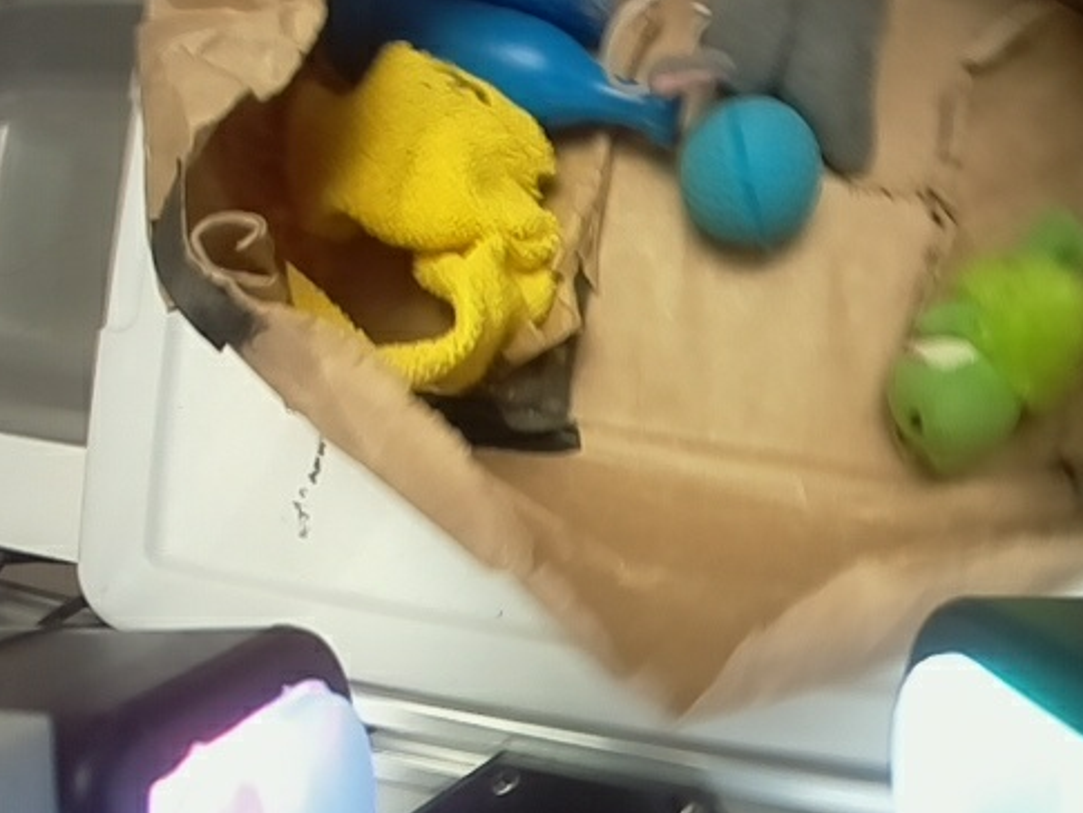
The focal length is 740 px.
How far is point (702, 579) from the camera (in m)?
0.176
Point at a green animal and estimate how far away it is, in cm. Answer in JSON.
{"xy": [997, 356], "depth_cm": 19.2}
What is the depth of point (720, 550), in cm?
19.6
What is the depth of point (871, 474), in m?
0.229
